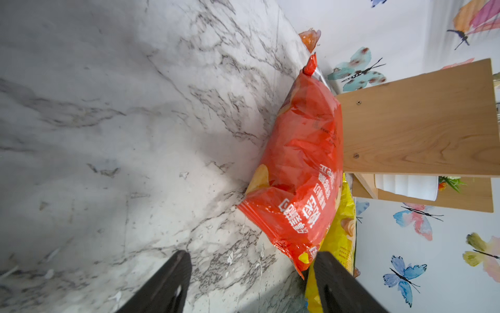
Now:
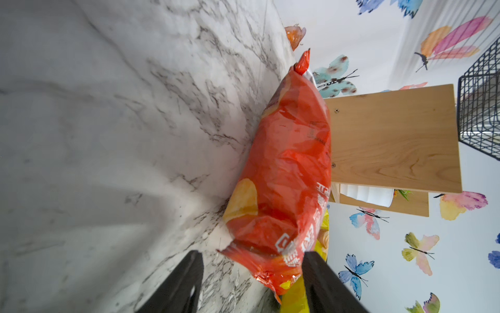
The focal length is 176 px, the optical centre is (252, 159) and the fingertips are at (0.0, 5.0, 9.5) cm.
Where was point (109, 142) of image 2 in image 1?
[169, 139]
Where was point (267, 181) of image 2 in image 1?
[275, 164]
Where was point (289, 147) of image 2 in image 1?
[296, 137]
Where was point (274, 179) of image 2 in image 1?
[282, 162]
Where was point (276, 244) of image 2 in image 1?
[279, 206]
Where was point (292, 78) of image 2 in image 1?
[301, 80]
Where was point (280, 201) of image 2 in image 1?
[284, 177]
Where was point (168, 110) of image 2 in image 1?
[202, 117]
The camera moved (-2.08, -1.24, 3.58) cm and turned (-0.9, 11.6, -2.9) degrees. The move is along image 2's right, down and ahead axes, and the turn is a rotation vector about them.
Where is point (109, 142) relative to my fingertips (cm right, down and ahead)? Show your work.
Match in image 1: (169, 139)
Lens distortion: small, but non-square pixels can throw off triangulation
Depth by eye ≈ 7.6 cm
Right of the camera = (x - centre x) * depth / focal length = (109 - 252) * 7.6 / 176 = -6.2 cm
Down from the camera = (y - centre y) * depth / focal length = (142 - 159) * 7.6 / 176 = -0.7 cm
From the fingertips = (right, down, depth) - fingertips = (-6.2, -0.7, 7.6) - (0.0, 5.0, 9.5) = (-6.2, -5.7, -1.9) cm
Would the fingertips close on that exact spot? no
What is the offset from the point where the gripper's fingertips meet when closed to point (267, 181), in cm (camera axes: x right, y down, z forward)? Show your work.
Match in image 1: (275, 164)
Lens distortion: small
With the camera's turn undone = (275, 164) rotated by (0.9, -11.6, 2.9) degrees = (239, 161)
Shift in x = 239 - 267 = -28 px
Pixels from centre = 239 - 252 = -13 px
Depth = (focal length * move right - pixels from centre * move ahead) / shift = (176 * (-2.08) - (-13) * 3.58) / (-28) = (-366.08 - (-46.54)) / (-28) = -319.54 / (-28) = 11.4 cm
Right of the camera = (x - centre x) * depth / focal length = (267 - 252) * 11.4 / 176 = 1.0 cm
Down from the camera = (y - centre y) * depth / focal length = (181 - 159) * 11.4 / 176 = 1.4 cm
From the fingertips = (right, down, depth) - fingertips = (1.0, 1.4, 11.4) - (0.0, 5.0, 9.5) = (1.0, -3.6, 1.9) cm
Would the fingertips close on that exact spot? no
